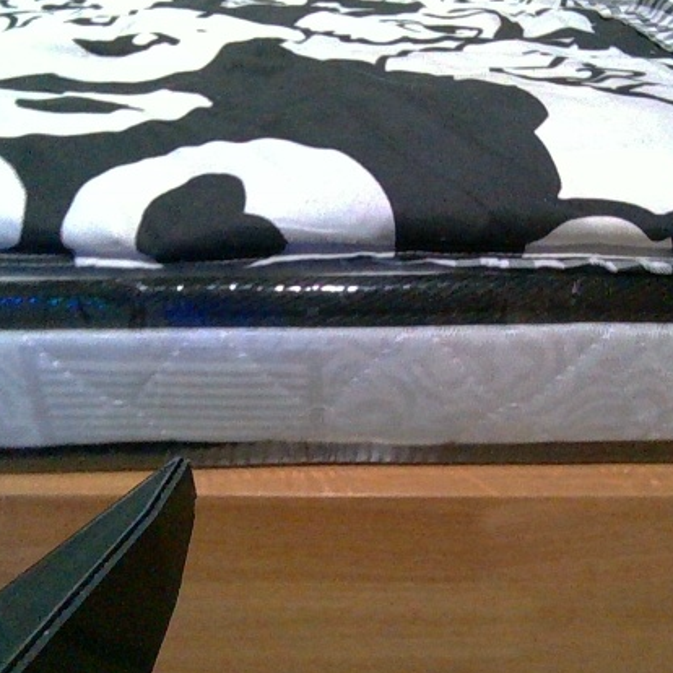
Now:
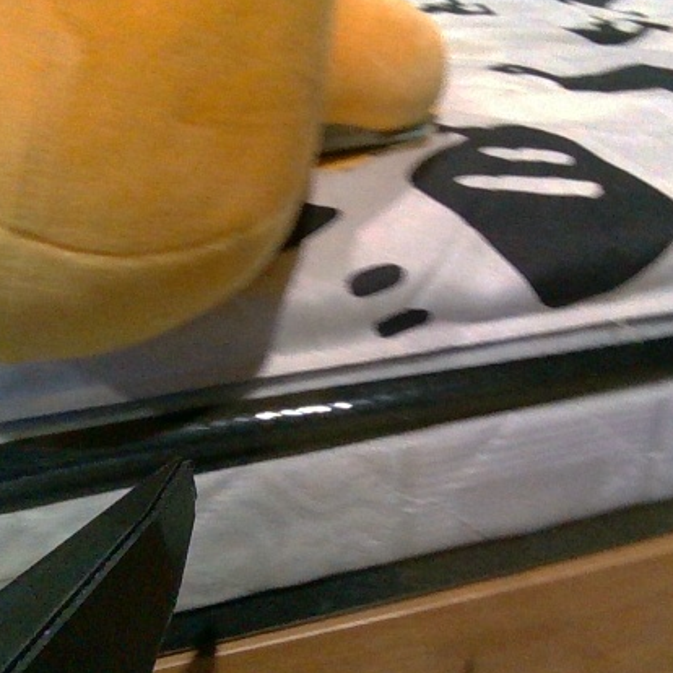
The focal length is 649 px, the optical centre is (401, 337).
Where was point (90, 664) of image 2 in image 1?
on the gripper
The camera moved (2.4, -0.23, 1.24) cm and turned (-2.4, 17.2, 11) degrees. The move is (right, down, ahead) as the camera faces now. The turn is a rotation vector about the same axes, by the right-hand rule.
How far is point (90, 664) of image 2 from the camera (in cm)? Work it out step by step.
Match in image 1: it moves with the camera, so can't triangulate
Depth by eye ≈ 7.4 cm
